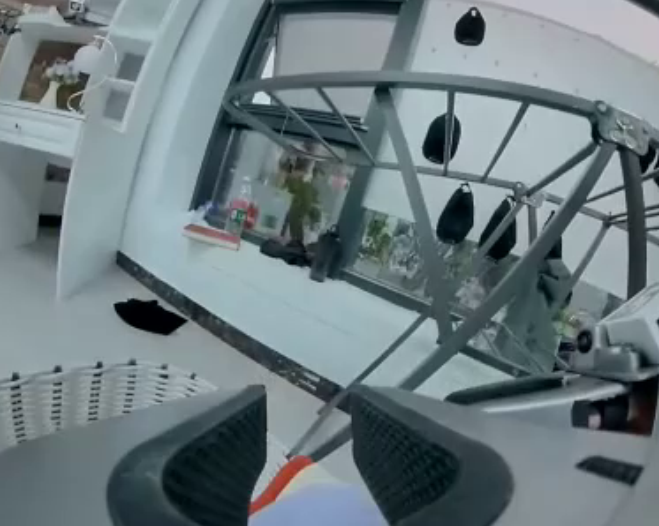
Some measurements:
Operator: In this picture, how far from the camera is the spot at pixel x=320, y=258?
[a] 0.62 meters [b] 1.10 meters
Robot: [b] 1.10 meters
Operator: How much distance separates the camera from the spot at pixel x=440, y=37?
[a] 0.69 meters [b] 1.06 meters
Robot: [b] 1.06 meters
Operator: Estimate the distance between the camera and the spot at pixel x=382, y=55.
[a] 0.70 meters [b] 1.21 meters
Robot: [b] 1.21 meters
Operator: In this image, is the spot at pixel x=405, y=64 over 2.5 meters away from the camera?
[a] Yes [b] No
Robot: [b] No
Operator: How far away from the viewer does the spot at pixel x=384, y=228 sit?
[a] 1.22 meters [b] 0.56 meters [c] 0.83 meters
Robot: [a] 1.22 meters
Operator: Work out how far the spot at pixel x=382, y=55 is from the spot at pixel x=265, y=210.
[a] 4.07 meters [b] 2.12 meters [c] 7.82 meters [d] 1.11 meters
Robot: [d] 1.11 meters
Operator: What distance is the spot at pixel x=265, y=210 from the camera at?
[a] 1.00 meters [b] 0.64 meters [c] 1.57 meters
Robot: [c] 1.57 meters
